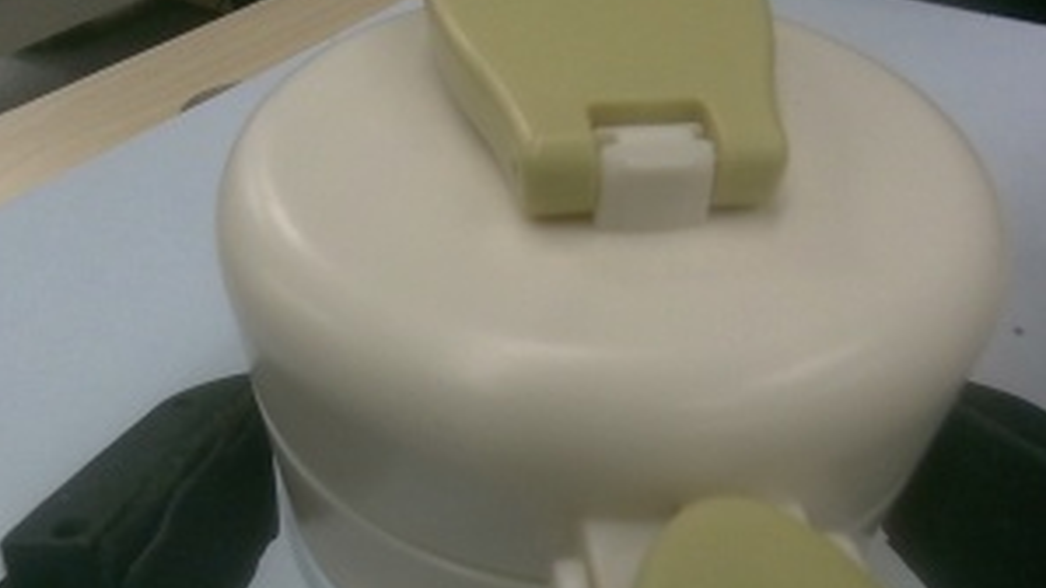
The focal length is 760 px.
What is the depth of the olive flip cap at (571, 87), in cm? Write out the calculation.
Actual span: about 2.7 cm
Edges: (446, 87), (774, 87)
Span in pixels = 774 - 446 = 328 px
Depth = focal length * actual span / span in pixels = 760 * 2.7 / 328 = 6.3 cm
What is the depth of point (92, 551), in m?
0.061
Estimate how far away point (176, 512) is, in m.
0.070
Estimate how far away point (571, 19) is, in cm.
6.3
